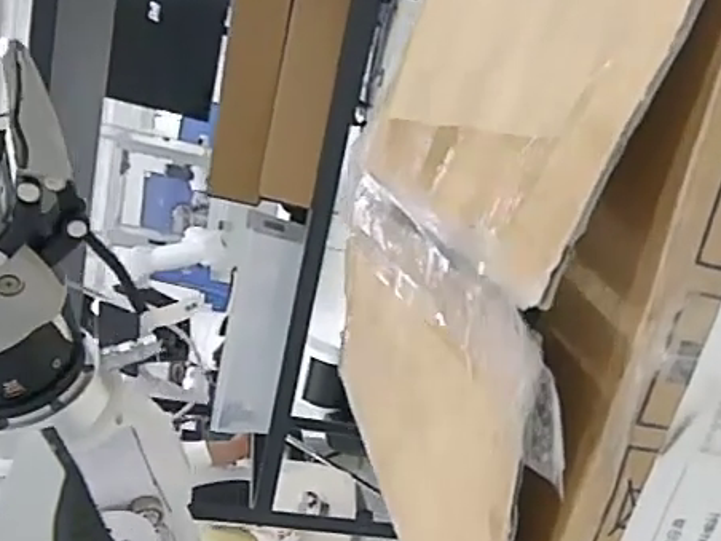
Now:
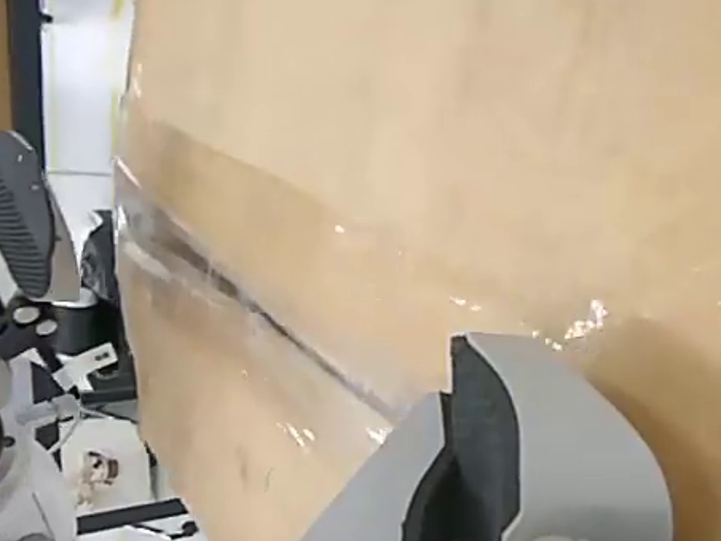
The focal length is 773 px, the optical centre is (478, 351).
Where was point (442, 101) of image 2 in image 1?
[543, 54]
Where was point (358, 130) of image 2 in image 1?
[501, 87]
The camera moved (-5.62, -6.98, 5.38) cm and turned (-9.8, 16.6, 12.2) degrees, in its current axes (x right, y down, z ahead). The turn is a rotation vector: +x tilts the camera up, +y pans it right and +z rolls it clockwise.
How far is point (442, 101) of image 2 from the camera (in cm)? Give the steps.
Same point in image 1: (543, 54)
Lens distortion: small
Corrected for the turn = (543, 54) rotated by (9.8, -16.6, -12.2) degrees = (225, -105)
Disparity in x = 225 - 442 = -217 px
Pixels from centre = 225 - 478 = -253 px
Depth = (focal length × move right - pixels from centre × move ahead) / disparity = (773 × (-5.62) - (-253) × 5.38) / (-217) = (-4344.26 - (-1361.14)) / (-217) = -2983.12 / (-217) = 13.7 cm
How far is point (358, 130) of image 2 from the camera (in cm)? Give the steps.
Same point in image 1: (501, 87)
Lens distortion: small
Corrected for the turn = (501, 87) rotated by (9.8, -16.6, -12.2) degrees = (186, -61)
Disparity in y = -61 - 130 = -191 px
Pixels from centre = -61 - 351 = -412 px
Depth = (focal length × move down - pixels from centre × move ahead) / disparity = (773 × (-6.98) - (-412) × 5.38) / (-191) = (-5395.54 - (-2216.56)) / (-191) = -3178.98 / (-191) = 16.6 cm
